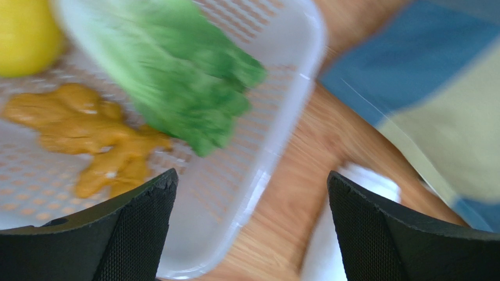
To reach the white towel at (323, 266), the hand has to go right.
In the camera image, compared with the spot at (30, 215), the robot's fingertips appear higher.
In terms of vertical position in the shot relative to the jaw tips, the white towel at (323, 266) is further down.
